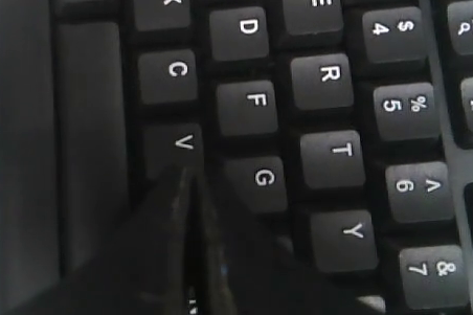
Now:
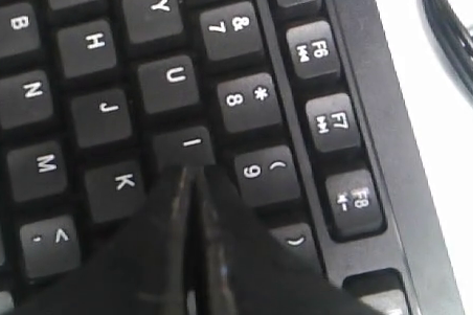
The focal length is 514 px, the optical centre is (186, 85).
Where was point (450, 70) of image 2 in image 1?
out of view
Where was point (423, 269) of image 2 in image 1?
out of view
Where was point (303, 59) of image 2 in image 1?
out of view
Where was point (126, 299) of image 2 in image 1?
on the gripper
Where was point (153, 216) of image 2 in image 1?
on the gripper
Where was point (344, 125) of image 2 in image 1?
out of view
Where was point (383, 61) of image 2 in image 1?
out of view
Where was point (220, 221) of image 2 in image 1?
on the gripper
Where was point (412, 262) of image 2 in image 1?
out of view
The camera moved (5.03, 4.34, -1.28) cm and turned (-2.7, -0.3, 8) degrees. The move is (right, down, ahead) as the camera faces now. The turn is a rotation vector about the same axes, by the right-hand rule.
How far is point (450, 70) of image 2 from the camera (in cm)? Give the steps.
In image 1: out of view, so can't triangulate
Depth by eye ≈ 15.1 cm
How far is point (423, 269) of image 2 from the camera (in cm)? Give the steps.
In image 1: out of view, so can't triangulate
Depth by eye ≈ 12.7 cm
